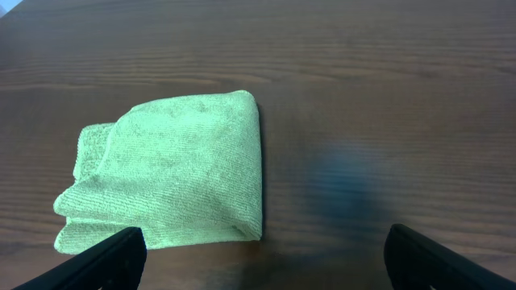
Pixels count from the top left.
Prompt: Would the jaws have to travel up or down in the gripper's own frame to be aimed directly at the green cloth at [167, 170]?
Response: Down

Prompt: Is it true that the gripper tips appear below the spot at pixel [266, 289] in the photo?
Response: No

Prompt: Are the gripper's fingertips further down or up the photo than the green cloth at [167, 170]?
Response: Down

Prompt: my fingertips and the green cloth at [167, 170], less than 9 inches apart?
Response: Yes

